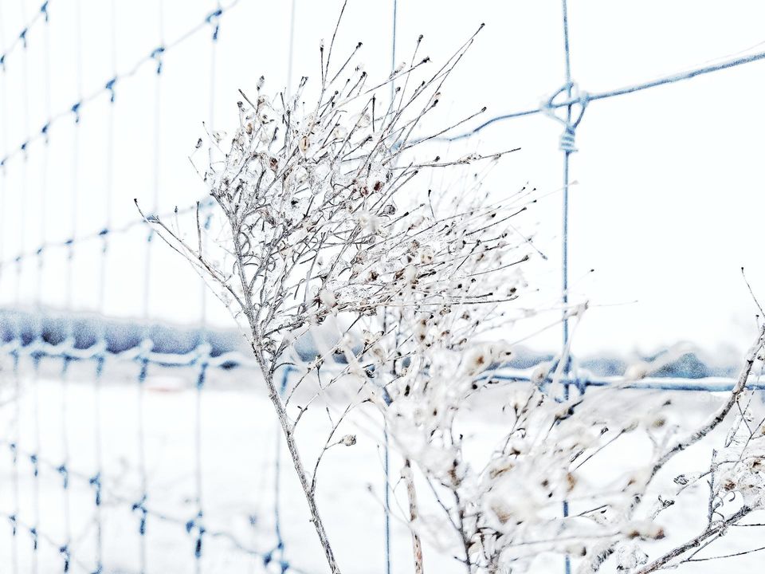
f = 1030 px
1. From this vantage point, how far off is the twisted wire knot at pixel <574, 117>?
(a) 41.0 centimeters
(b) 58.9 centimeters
b
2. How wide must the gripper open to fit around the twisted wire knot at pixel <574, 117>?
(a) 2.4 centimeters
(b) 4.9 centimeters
a
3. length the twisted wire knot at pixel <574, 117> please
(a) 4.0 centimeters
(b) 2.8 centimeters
a
